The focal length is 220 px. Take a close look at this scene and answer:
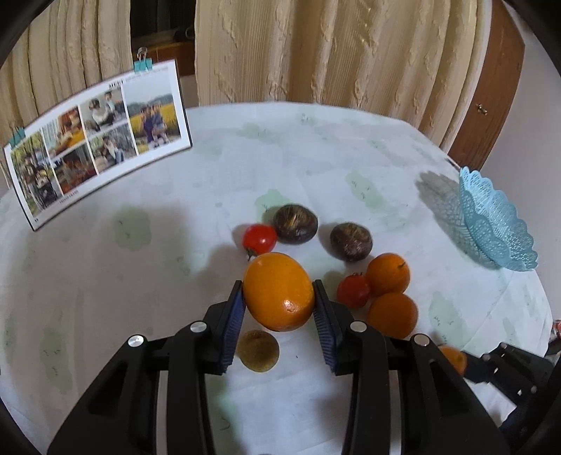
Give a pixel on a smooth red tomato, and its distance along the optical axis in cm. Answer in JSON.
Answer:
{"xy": [259, 239], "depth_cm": 17.0}

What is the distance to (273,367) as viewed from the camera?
0.13m

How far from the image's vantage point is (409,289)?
0.17m

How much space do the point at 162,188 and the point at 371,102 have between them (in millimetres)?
837

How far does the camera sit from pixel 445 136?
76.2 cm

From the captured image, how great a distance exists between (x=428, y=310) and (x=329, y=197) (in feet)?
0.54

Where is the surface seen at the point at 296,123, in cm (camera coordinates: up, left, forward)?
(19.9, -3.3, 36.4)

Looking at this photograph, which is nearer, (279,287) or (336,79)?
(279,287)

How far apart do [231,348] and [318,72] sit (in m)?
0.65

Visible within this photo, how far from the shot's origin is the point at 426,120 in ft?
2.38

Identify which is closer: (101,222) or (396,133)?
(101,222)

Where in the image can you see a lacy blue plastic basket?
(494, 224)

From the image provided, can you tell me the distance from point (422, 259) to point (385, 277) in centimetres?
8.7

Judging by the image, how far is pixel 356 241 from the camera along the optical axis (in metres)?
0.18

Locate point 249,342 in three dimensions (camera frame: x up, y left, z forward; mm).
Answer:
(-69, 18, 120)

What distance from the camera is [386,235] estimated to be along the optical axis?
213mm

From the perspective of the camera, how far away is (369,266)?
6.55 inches

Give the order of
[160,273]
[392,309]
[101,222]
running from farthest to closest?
[101,222]
[160,273]
[392,309]

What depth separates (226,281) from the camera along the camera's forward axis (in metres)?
0.17

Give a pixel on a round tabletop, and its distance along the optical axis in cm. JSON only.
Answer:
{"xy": [350, 168], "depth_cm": 28.7}

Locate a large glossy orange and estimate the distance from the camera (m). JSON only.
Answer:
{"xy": [278, 290], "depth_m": 0.101}
